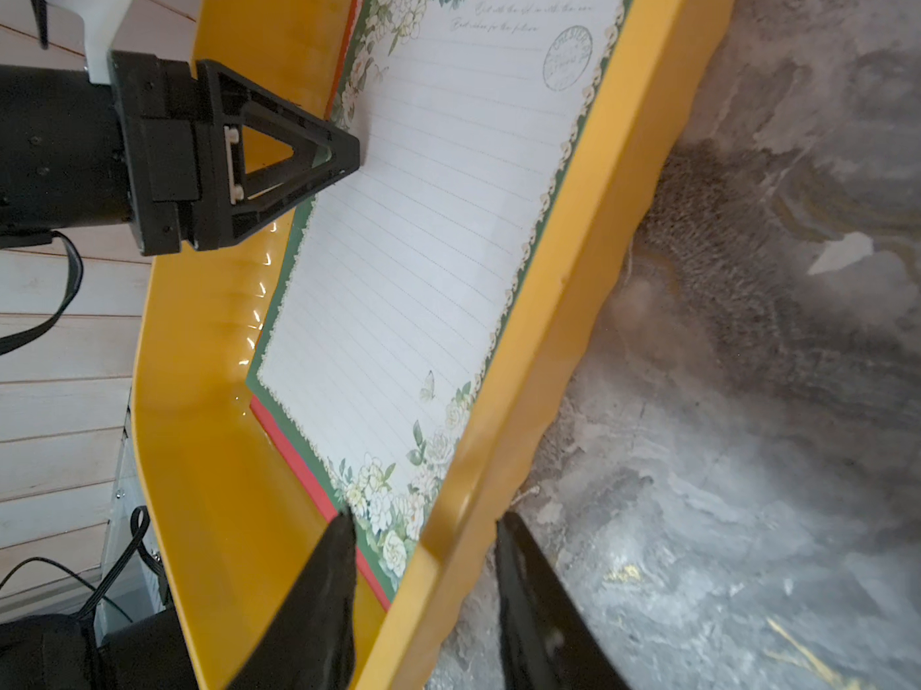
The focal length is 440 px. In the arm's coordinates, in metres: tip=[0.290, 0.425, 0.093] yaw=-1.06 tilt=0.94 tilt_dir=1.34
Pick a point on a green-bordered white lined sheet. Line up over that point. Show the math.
Green-bordered white lined sheet: at (437, 207)
Going straight down, the gripper lands at: (447, 533)
Gap right in the image ≈ -0.059 m
Gap up in the image ≈ 0.094 m
Image right, in the arm's axes = (cos(yaw), sin(yaw)) = (cos(-1.06), sin(-1.06)) = (0.489, -0.872)
Image up, in the arm's axes = (-sin(yaw), cos(yaw)) = (0.872, 0.489)
Move = gap right * image right + gap up * image up = -0.059 * (0.489, -0.872) + 0.094 * (0.872, 0.489) = (0.053, 0.097) m
Goal = tip + move = (0.290, 0.425) + (0.053, 0.097) = (0.343, 0.522) m
Distance to move = sqrt(0.053^2 + 0.097^2) = 0.111 m
Lined up before the move (within 0.02 m)? 0.111 >= 0.02, so no
